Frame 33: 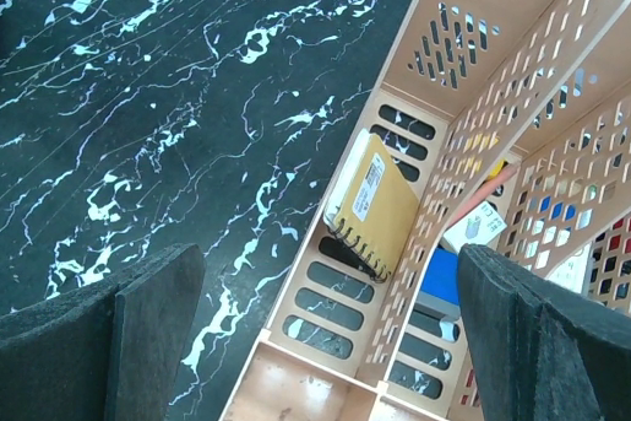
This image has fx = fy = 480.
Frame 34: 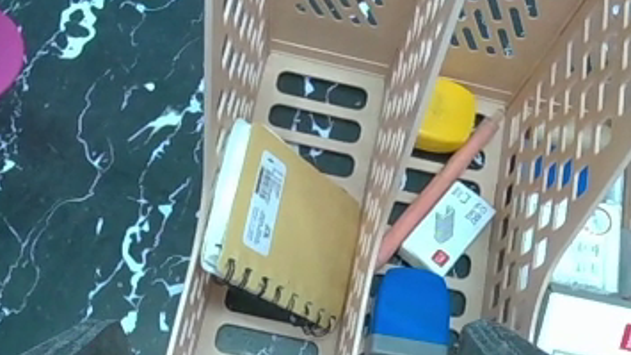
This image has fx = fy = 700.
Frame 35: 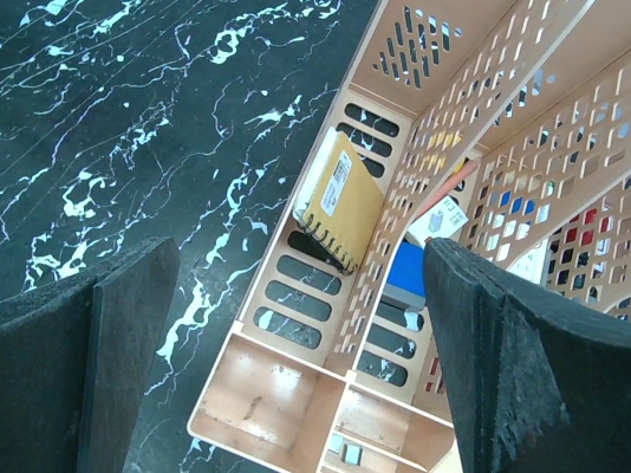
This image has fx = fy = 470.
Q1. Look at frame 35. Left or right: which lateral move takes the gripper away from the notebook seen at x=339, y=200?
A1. Left

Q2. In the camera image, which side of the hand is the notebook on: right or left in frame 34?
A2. Left

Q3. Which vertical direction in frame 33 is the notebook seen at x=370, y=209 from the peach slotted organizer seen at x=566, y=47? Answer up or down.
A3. Down

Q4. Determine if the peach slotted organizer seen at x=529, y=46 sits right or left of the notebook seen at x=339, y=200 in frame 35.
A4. Right

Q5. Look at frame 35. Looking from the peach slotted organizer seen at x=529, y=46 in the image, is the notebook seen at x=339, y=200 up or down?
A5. Down

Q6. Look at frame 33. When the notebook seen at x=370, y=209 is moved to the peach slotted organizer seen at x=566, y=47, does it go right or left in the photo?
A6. Right

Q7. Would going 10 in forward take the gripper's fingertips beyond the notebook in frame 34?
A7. Yes

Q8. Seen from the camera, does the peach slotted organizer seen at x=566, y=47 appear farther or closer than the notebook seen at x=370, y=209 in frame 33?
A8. Closer

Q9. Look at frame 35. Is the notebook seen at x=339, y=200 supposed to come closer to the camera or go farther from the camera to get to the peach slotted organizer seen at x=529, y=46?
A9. Closer

